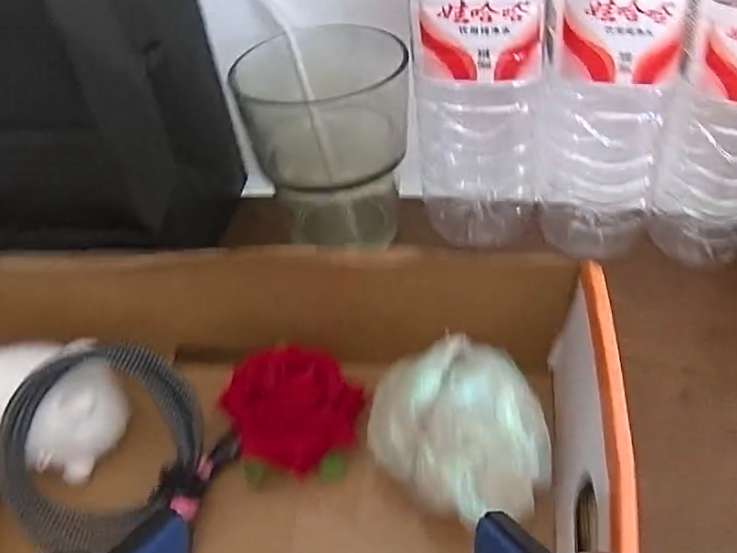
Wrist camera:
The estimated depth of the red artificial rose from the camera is 276 millimeters.
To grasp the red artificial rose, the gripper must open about 57 millimeters.
